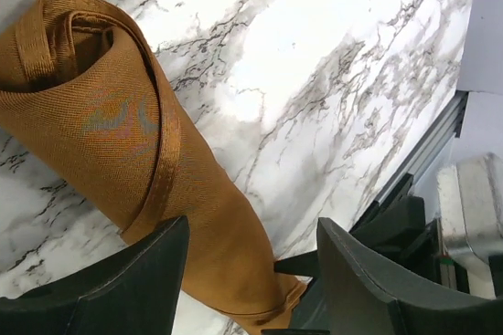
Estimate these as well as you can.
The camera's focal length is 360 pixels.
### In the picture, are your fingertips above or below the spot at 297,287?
In the picture, the fingertips are above the spot at 297,287.

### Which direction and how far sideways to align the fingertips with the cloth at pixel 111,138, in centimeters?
Best guess: 4.3 cm left.

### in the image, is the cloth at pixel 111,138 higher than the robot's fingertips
Yes.

